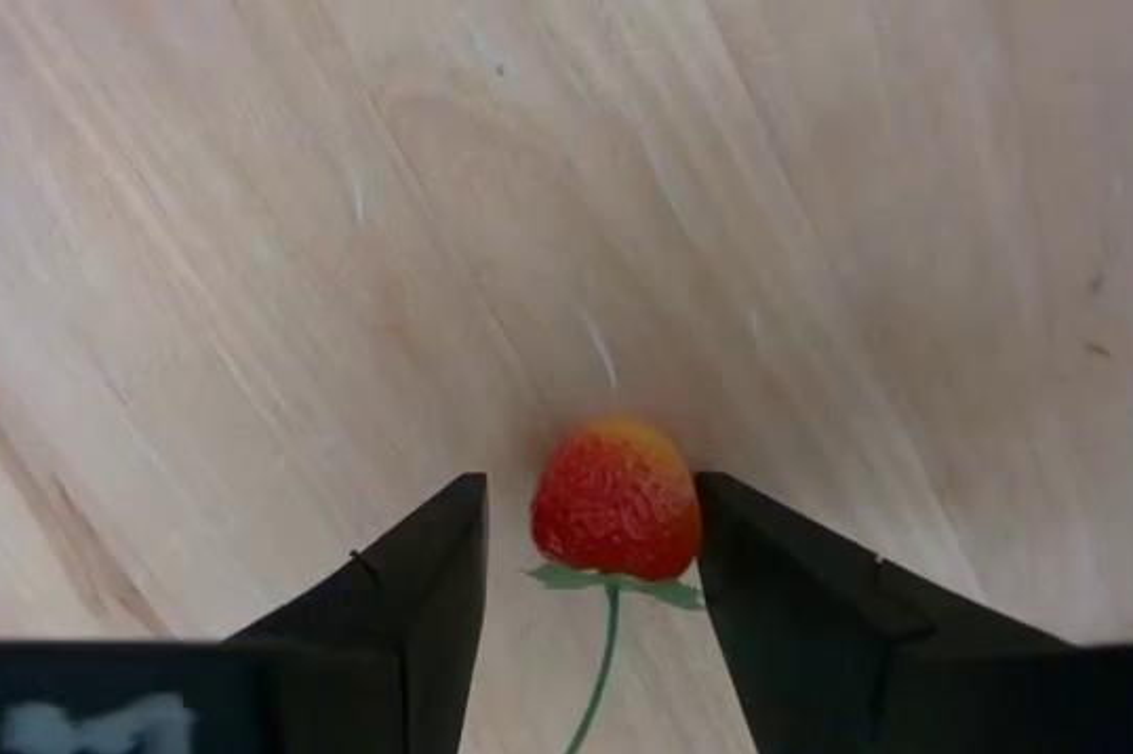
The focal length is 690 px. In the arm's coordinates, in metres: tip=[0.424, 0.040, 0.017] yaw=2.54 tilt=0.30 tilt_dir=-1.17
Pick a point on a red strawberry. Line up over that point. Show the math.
Red strawberry: pixel (615, 523)
Going straight down, the gripper lands at: (593, 501)
Gap right in the image: about 0.004 m
Gap up in the image: about 0.001 m
Image right, in the arm's axes = (cos(yaw), sin(yaw)) = (cos(2.54), sin(2.54)) = (-0.824, 0.566)
Image up, in the arm's axes = (-sin(yaw), cos(yaw)) = (-0.566, -0.824)
Move = gap right * image right + gap up * image up = 0.004 * (-0.824, 0.566) + 0.001 * (-0.566, -0.824) = (-0.004, 0.001) m
Goal = tip + move = (0.424, 0.040) + (-0.004, 0.001) = (0.420, 0.041) m
Distance to move = sqrt((-0.004)^2 + 0.001^2) = 0.004 m
Lined up already (within 0.02 m)? 0.004 < 0.02, so yes
